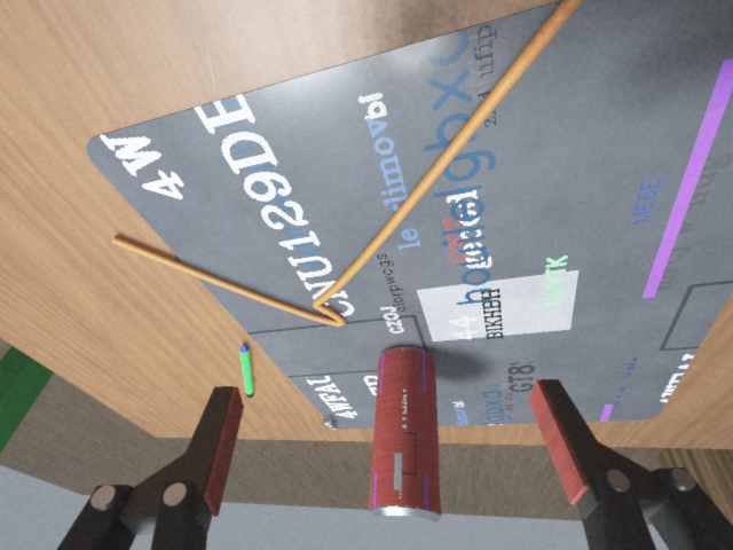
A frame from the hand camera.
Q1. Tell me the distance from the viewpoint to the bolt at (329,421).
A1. 19.2 inches.

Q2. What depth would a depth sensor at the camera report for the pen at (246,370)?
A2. 15.9 inches.

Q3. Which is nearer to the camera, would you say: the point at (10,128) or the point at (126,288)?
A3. The point at (10,128).

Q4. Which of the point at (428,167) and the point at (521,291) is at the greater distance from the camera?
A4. The point at (521,291).

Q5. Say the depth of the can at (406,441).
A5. 11.7 inches.

